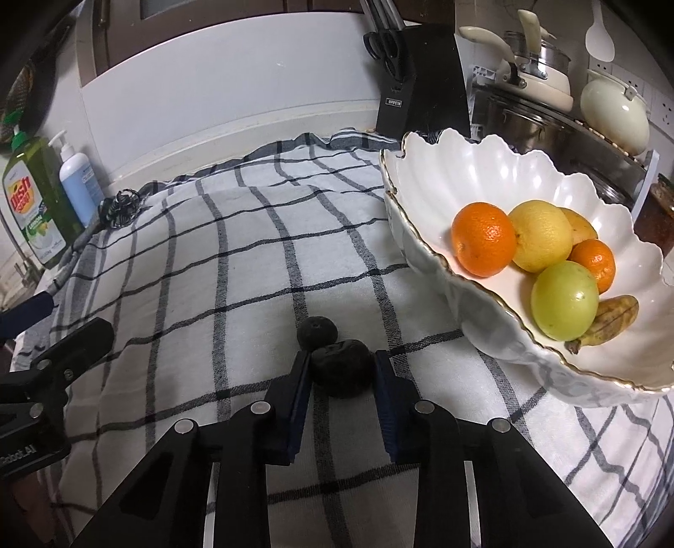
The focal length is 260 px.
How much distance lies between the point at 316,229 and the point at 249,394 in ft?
0.464

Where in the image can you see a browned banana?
(611, 317)

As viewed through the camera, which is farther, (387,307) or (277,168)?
(277,168)

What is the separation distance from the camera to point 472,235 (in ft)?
0.459

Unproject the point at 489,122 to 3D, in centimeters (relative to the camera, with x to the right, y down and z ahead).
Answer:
(30.0, -33.9, 38.1)

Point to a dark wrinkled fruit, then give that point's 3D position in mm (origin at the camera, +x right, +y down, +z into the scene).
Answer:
[342,368], at (1, 34, 109)

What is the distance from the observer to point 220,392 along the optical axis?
0.407 ft

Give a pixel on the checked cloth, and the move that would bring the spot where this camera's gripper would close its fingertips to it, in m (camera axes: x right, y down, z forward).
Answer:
(236,261), offset (-0.083, -0.058, 0.063)

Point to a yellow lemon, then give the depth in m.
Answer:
(541, 235), 0.130 m

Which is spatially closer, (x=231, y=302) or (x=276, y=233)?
(x=231, y=302)

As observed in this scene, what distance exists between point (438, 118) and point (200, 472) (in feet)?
1.588

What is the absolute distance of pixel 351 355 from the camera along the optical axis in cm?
11.2

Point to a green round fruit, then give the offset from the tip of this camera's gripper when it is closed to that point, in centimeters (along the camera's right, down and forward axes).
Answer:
(563,300), offset (12.4, -3.0, -2.4)

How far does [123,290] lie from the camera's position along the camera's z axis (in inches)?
7.04

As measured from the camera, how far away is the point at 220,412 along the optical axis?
0.383 ft

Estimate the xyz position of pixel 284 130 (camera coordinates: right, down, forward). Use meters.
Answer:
(-0.094, -0.268, 0.371)

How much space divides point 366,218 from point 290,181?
118mm

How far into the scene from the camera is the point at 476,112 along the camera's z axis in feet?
1.315

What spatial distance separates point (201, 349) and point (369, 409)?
10.6cm

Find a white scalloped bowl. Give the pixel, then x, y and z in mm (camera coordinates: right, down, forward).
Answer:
[464,177], at (121, -110, 217)

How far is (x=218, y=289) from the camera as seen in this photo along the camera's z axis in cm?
17.4

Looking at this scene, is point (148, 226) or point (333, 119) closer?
point (148, 226)

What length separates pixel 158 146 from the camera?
0.307 m
